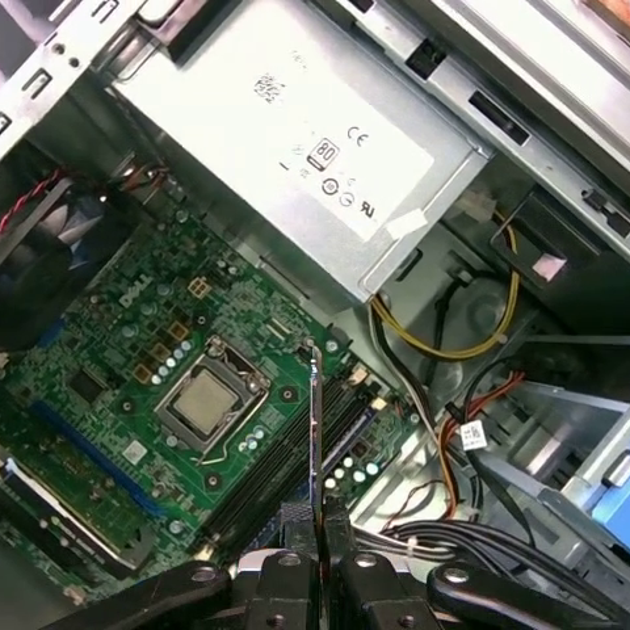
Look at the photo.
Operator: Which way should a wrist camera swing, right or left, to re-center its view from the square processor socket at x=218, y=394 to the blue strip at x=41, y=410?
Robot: left
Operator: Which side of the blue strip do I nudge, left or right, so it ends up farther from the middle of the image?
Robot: right
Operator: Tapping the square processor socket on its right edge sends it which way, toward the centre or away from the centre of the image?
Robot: away from the centre
